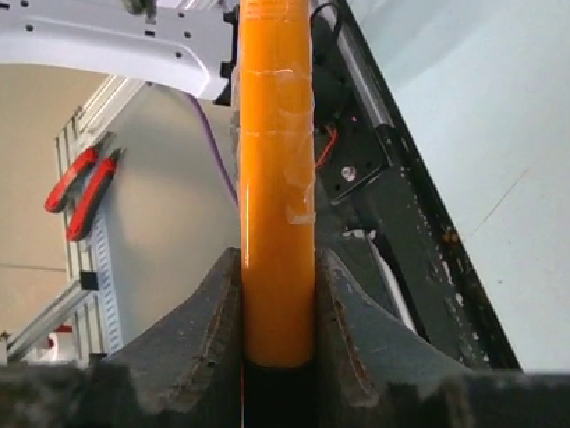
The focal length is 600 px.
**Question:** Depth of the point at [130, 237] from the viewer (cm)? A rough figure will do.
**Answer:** 84

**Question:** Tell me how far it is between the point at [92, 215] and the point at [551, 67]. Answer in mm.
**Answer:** 678

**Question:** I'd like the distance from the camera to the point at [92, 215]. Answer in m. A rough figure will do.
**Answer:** 0.90

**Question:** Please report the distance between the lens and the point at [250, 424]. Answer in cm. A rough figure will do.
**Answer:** 11

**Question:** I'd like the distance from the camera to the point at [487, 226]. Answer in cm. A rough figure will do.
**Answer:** 47

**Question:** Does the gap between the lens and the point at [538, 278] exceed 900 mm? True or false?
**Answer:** False

